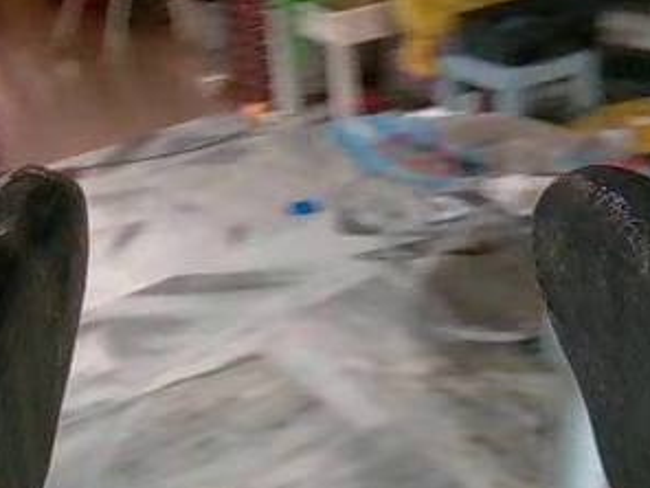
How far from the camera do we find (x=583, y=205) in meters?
0.097

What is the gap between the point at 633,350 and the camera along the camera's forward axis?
86 mm

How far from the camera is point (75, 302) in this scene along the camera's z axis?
0.099 meters

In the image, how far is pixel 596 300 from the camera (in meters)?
0.093

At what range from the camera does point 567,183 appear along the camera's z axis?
0.104m

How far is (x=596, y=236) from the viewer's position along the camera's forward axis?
9.2 centimetres

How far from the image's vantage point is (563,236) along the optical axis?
0.100 m
